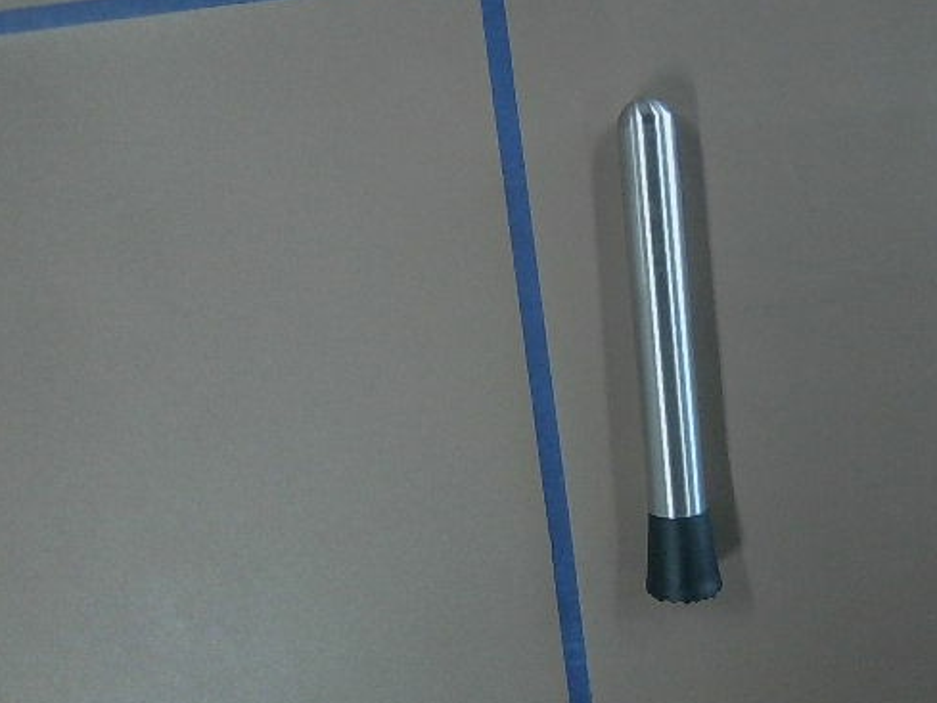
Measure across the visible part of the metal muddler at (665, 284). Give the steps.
Real span ≈ 20.9 cm
Opposite edges: (654, 99), (684, 600)
Span in pixels = √((684 - 654)² + (600 - 99)²) = 502 px
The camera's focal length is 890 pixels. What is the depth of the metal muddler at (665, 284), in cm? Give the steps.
Depth = focal length × real span / span in pixels = 890 × 20.9 / 502 = 37.1 cm
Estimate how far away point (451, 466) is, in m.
0.39
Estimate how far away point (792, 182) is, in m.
0.38
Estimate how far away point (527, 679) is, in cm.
40.1
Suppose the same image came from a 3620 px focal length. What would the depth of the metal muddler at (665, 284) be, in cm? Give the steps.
Depth = focal length × real span / span in pixels = 3620 × 20.9 / 502 = 150.7 cm
